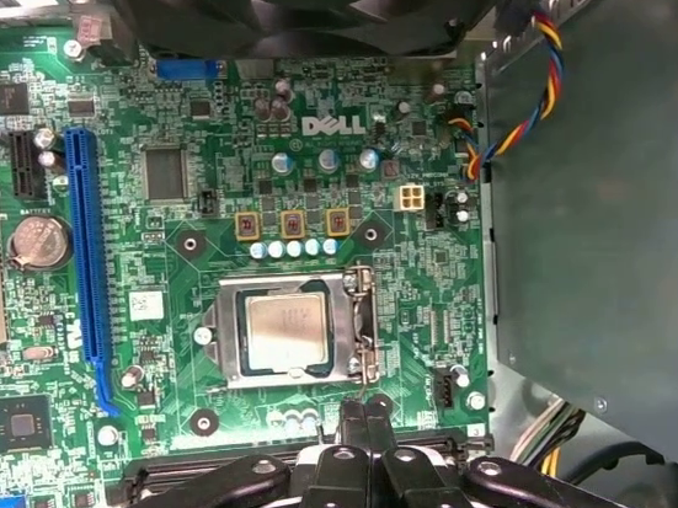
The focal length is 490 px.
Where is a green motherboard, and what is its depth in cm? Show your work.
Location: (294, 177)
Opposite edges: (3, 285), (482, 285)
Apparent size = 482 - 3 = 479 px
True size ≈ 20.0 cm
Depth = focal length · true size / apparent size = 490 · 20.0 / 479 = 20.5 cm
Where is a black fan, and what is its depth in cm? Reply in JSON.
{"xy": [212, 11], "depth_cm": 13.6}
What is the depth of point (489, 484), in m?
0.10
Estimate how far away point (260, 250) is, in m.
0.20
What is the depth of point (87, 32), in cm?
16.9
